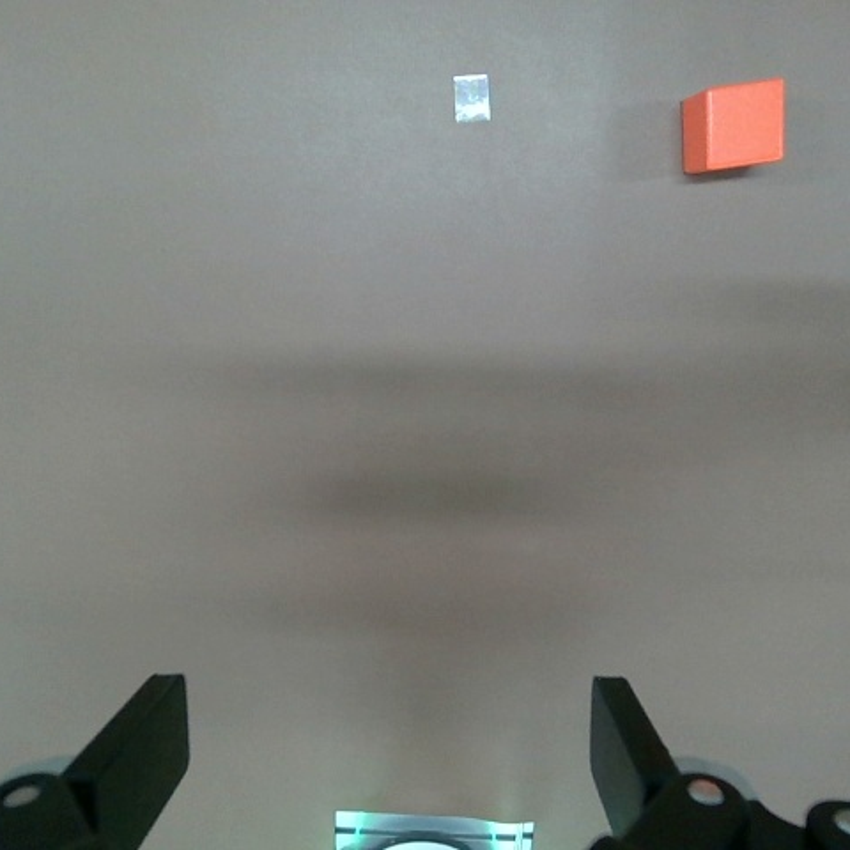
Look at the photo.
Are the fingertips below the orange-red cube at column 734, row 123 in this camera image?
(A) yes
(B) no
A
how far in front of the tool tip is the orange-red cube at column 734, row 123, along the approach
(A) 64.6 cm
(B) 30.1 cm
B
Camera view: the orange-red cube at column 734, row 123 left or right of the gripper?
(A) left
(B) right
B
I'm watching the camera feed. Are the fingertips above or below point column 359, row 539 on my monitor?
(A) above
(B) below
B
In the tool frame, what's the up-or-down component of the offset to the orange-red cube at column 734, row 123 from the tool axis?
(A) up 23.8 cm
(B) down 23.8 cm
A
